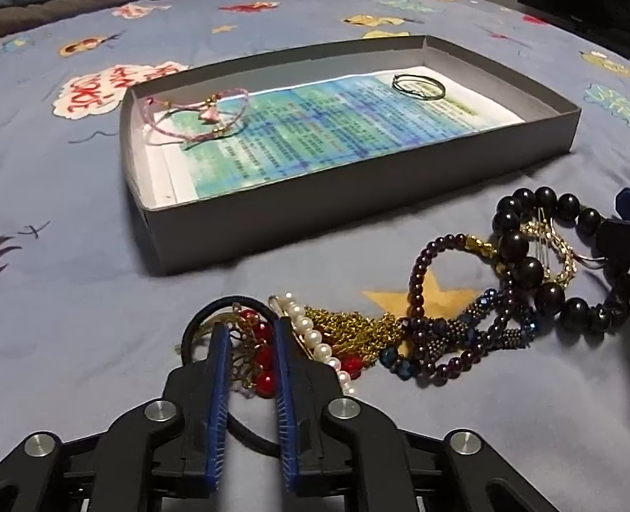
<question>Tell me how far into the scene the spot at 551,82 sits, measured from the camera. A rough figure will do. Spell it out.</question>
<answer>Thirty-eight centimetres.</answer>
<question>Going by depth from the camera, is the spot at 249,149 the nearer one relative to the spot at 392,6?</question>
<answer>Yes.</answer>
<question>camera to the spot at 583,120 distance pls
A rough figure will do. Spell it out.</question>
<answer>Thirty centimetres.</answer>
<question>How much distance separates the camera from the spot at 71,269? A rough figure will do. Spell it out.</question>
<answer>Sixteen centimetres.</answer>
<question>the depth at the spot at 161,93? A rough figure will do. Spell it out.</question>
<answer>Twenty-eight centimetres.</answer>
